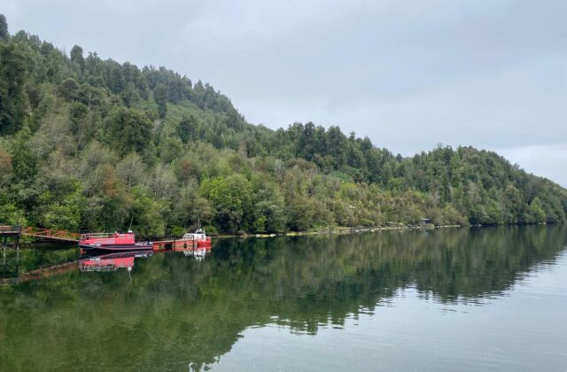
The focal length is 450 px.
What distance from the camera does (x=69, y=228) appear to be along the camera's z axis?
69.1 m

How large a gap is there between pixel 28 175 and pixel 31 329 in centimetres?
5142

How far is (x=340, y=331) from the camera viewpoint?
28.0 metres

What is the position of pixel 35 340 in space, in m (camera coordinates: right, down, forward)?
(-13.18, 8.23, 24.05)

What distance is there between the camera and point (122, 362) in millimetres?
21203

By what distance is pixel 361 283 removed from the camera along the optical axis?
148 ft

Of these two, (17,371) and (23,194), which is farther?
(23,194)

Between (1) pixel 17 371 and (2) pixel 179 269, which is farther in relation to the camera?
(2) pixel 179 269

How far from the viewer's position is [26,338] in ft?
79.8

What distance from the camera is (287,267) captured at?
2199 inches

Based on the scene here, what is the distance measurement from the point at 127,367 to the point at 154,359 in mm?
1524

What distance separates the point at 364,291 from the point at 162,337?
69.8 ft

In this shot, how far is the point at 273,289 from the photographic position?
41188mm

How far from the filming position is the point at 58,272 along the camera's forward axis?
1839 inches

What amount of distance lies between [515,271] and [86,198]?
6296 cm

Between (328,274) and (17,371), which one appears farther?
(328,274)

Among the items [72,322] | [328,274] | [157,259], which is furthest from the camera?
[157,259]

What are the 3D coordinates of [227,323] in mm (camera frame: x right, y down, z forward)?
(-3625, 8877, 29109)

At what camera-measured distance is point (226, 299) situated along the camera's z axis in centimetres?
3619

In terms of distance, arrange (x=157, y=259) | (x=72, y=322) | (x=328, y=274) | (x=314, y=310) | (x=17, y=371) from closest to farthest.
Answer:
(x=17, y=371)
(x=72, y=322)
(x=314, y=310)
(x=328, y=274)
(x=157, y=259)

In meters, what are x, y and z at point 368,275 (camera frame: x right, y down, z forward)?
(9.63, 10.03, 50.88)

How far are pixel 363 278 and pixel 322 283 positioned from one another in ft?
20.2

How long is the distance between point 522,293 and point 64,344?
38.2m
